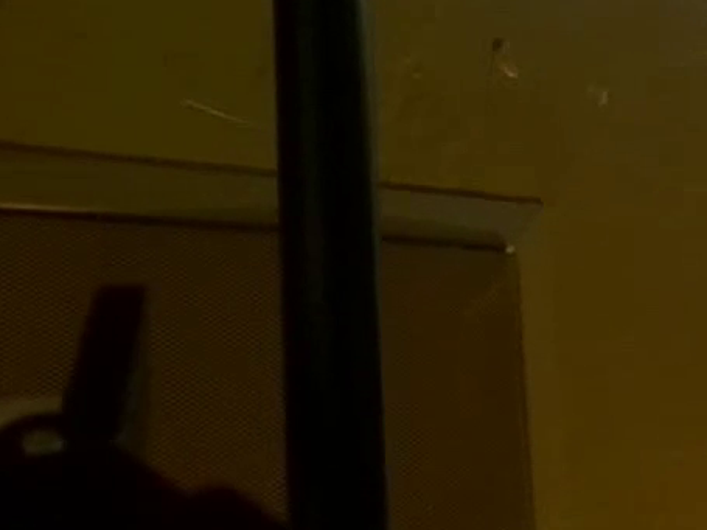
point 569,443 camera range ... 47 cm
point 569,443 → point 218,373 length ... 16 cm
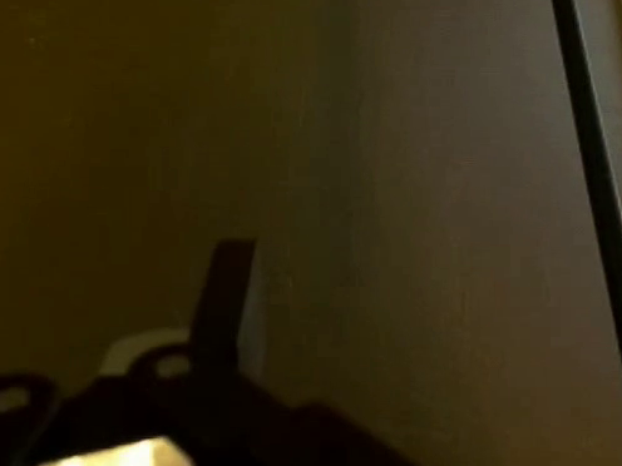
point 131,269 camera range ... 51 cm
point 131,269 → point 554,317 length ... 33 cm
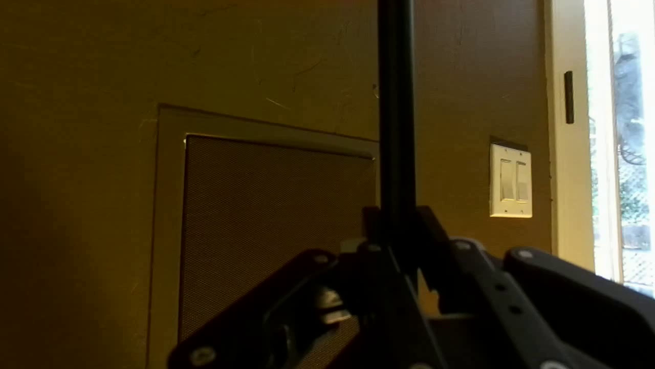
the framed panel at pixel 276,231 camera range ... 37 cm
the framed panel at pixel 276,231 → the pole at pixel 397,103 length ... 25 cm
